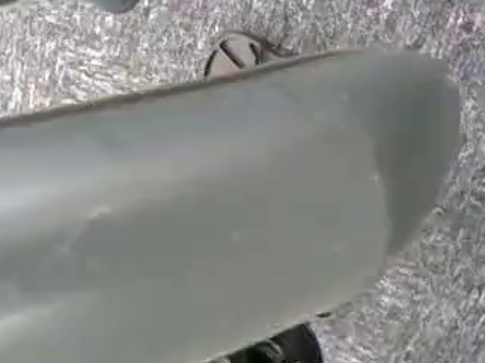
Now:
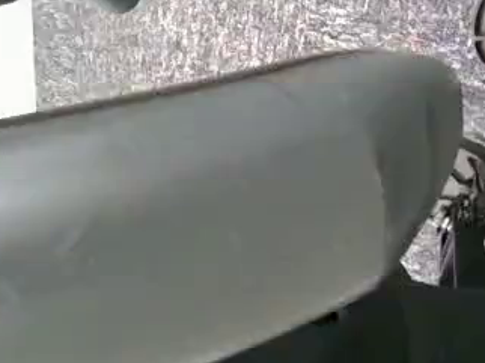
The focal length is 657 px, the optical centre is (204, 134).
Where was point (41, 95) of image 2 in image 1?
out of view
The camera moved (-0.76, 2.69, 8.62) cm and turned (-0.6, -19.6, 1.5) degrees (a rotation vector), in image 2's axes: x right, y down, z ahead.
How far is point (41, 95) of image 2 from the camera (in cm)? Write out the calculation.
In image 1: out of view, so can't triangulate
Depth by eye ≈ 123.3 cm
